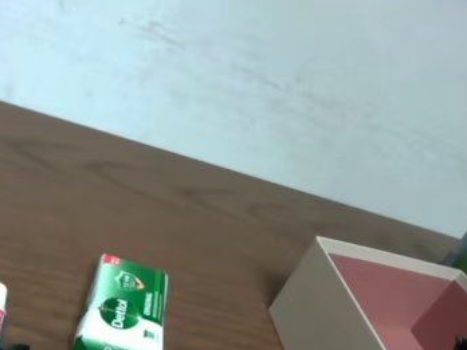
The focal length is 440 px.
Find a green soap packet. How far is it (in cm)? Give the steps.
Position in the image: (118, 331)
Edge pixels: (86, 305), (163, 325)
Size in pixels = √((163 − 86)² + (325 − 305)²) = 80 px
Actual size ≈ 5.4 cm
Distance from the camera = focal length × actual size / size in pixels = 440 × 5.4 / 80 = 29.7 cm
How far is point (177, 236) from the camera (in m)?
0.46
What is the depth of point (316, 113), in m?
0.63
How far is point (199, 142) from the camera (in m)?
0.62
